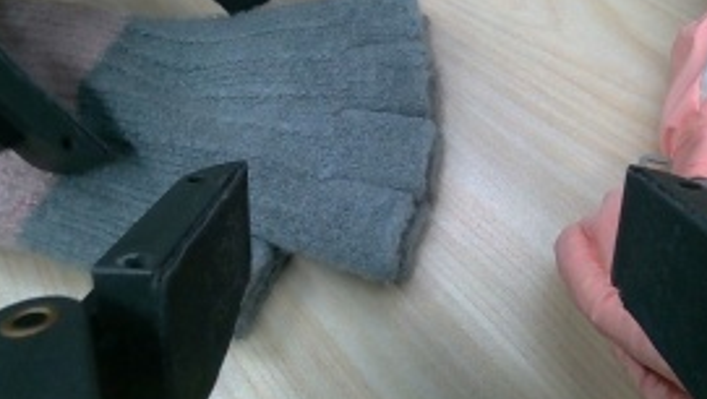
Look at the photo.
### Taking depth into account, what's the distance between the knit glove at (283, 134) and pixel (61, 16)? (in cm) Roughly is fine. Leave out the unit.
10

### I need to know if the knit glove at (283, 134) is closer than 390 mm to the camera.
Yep

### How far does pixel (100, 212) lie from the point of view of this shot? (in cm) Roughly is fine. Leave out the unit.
17

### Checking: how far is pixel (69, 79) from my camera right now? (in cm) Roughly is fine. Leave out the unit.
19

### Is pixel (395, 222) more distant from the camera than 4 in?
Yep

